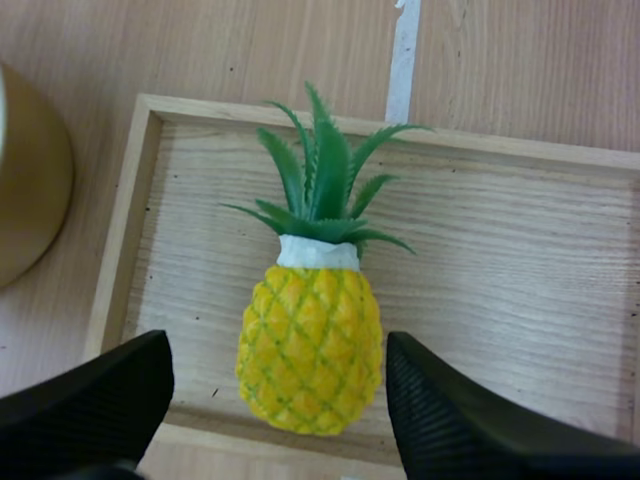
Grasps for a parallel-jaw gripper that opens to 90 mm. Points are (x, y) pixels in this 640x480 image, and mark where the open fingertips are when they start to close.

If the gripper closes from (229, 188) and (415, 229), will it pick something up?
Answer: Yes

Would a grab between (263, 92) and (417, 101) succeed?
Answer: No

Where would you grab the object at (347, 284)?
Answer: [[245, 249], [398, 267]]

